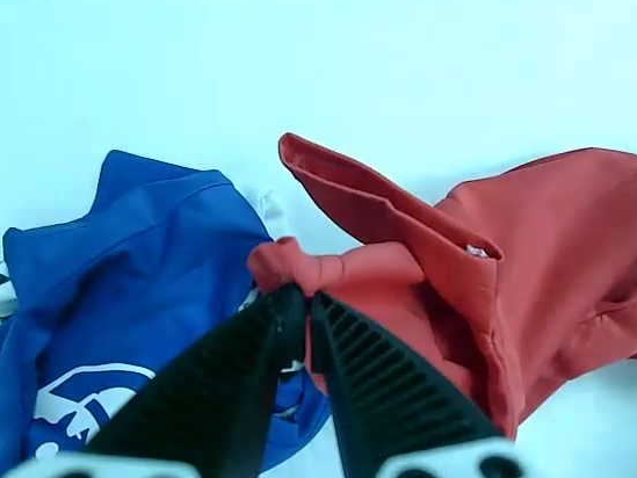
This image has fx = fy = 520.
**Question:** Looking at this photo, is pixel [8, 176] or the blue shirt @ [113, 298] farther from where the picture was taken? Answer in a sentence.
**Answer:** Ranking pixel [8, 176] and the blue shirt @ [113, 298] by depth, the farther comes out as pixel [8, 176].

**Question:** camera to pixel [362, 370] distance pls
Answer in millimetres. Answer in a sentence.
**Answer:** The distance from the camera to pixel [362, 370] is 101mm.

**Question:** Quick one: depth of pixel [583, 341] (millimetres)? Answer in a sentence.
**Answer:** In this image, the depth of pixel [583, 341] is roughly 244mm.

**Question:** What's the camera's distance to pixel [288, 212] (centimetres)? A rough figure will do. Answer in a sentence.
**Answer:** The z-distance from the camera to pixel [288, 212] is 32cm.

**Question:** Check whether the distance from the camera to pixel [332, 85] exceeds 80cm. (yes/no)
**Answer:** No

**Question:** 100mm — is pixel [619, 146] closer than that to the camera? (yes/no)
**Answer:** No

